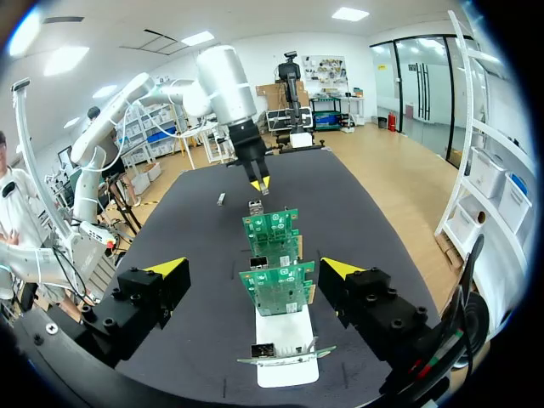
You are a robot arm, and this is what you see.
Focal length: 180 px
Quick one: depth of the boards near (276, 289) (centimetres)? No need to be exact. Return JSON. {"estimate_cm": 16}
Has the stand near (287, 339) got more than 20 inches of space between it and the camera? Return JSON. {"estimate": false}
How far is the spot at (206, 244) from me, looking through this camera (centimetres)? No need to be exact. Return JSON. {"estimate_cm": 39}
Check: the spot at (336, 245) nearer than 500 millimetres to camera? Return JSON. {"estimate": true}
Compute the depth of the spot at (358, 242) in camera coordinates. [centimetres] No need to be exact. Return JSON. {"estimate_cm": 31}
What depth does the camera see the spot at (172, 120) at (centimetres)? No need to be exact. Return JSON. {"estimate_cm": 353}
